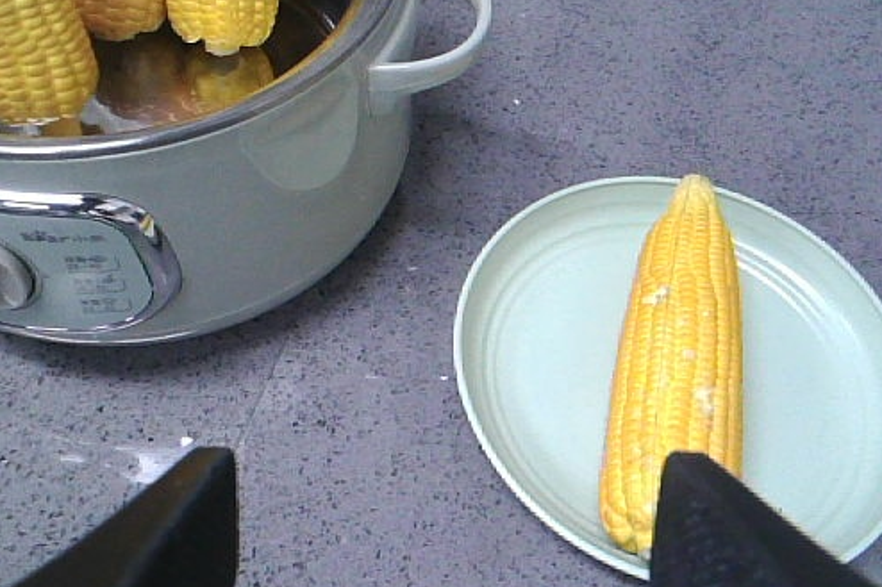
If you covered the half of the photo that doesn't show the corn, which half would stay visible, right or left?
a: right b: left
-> a: right
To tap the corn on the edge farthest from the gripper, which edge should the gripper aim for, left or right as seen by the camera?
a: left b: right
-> b: right
